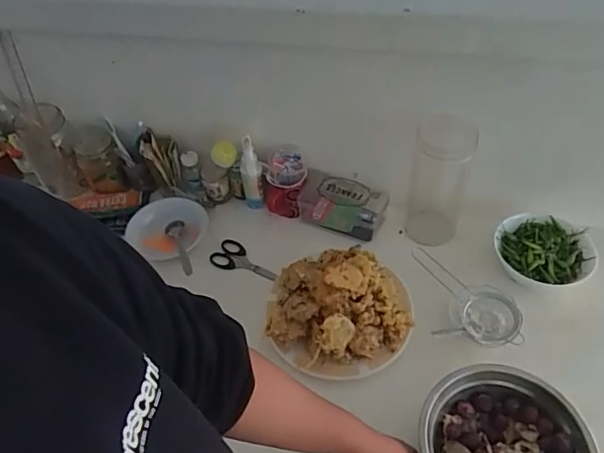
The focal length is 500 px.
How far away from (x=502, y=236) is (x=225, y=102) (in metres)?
0.505

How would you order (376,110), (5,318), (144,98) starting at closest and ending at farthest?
(5,318) → (376,110) → (144,98)

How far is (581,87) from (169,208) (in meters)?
0.688

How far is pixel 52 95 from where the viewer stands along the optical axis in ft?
3.107

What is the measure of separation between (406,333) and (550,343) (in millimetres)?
238

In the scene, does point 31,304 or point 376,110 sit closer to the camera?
point 31,304

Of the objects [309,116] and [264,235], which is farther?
[264,235]

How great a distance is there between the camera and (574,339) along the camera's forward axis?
0.772 meters

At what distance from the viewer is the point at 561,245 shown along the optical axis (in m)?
0.794

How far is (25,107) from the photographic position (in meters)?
0.920

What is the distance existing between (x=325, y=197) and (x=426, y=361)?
319mm

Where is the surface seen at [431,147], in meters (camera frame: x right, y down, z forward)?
(0.191, -0.116, 0.733)

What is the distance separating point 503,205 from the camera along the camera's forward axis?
2.804 ft

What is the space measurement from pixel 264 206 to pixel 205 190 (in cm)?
11.7

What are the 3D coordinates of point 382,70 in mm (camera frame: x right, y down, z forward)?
(113, -221, 706)

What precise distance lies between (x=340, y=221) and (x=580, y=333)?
0.420m

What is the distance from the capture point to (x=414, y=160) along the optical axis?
2.501 ft

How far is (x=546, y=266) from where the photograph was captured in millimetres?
777

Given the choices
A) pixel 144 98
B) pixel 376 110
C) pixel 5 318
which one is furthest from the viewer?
pixel 144 98

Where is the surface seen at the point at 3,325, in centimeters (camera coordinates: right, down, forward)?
(-14.2, 4.7, 23.8)

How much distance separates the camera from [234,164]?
2.974ft

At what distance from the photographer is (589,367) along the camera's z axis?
74.7cm
